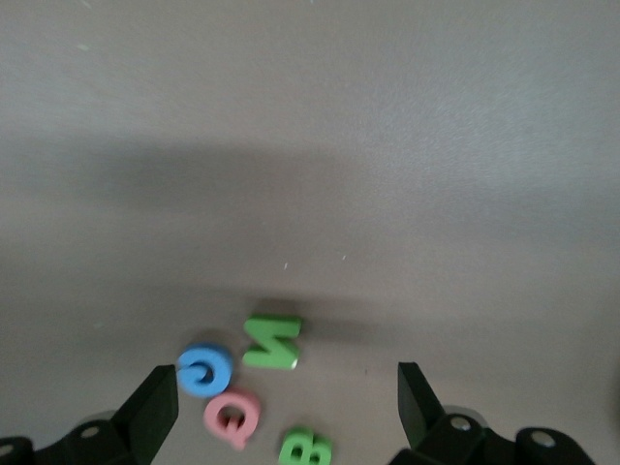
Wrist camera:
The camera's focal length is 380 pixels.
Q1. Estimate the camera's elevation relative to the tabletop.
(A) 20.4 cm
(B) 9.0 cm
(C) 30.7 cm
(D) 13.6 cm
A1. A

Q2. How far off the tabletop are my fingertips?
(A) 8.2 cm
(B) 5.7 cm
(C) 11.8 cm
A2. B

